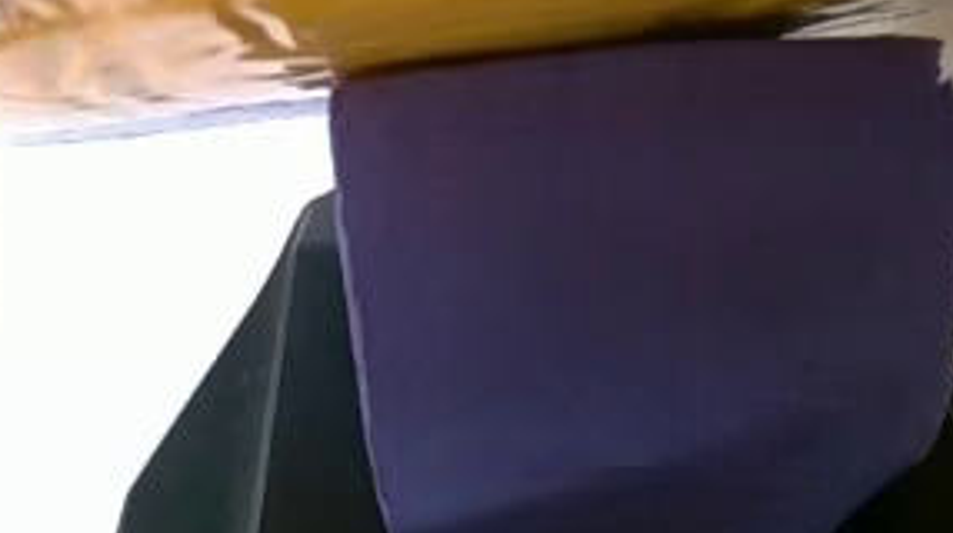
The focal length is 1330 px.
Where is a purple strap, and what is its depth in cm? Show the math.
Position in the image: (648, 298)
Endpoints: (370, 460), (946, 398)
Size in the image = √((946 - 370)² + (460 - 398)²) = 579 px
Physical size ≈ 2.8 cm
Distance from the camera = focal length · physical size / size in the image = 1330 · 2.8 / 579 = 6.4 cm
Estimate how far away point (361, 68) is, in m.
0.064
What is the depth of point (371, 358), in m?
0.060
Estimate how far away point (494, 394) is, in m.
0.061
